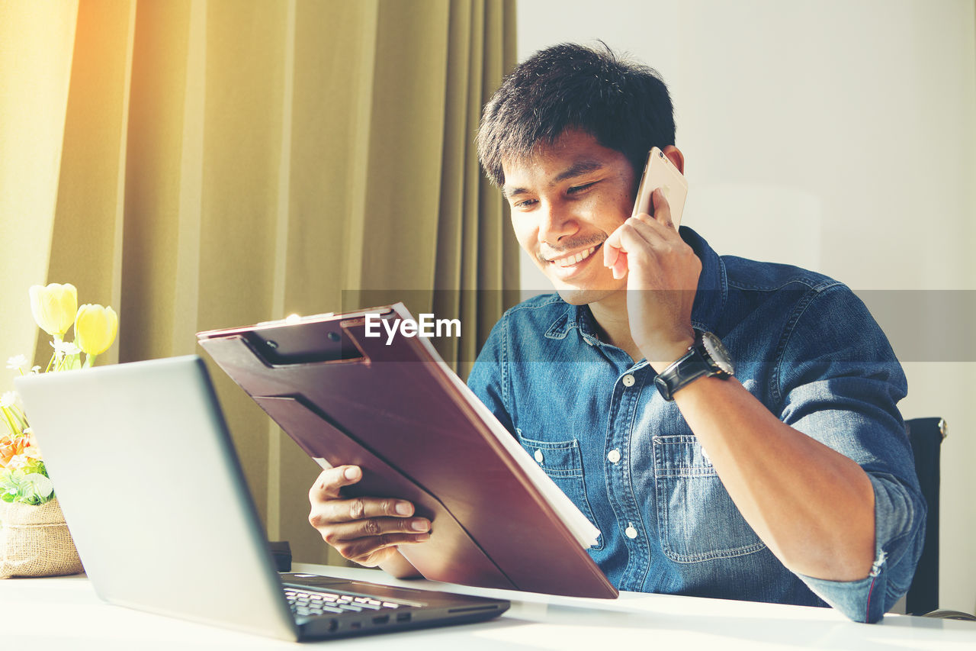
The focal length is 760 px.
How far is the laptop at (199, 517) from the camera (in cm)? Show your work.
Opposite edges: (17, 381), (508, 607)
Real size ≈ 39.9 cm
Size in the image = √((508 − 17)² + (607 − 381)²) = 541 px
Depth = focal length × real size / size in the image = 760 × 39.9 / 541 = 56.1 cm
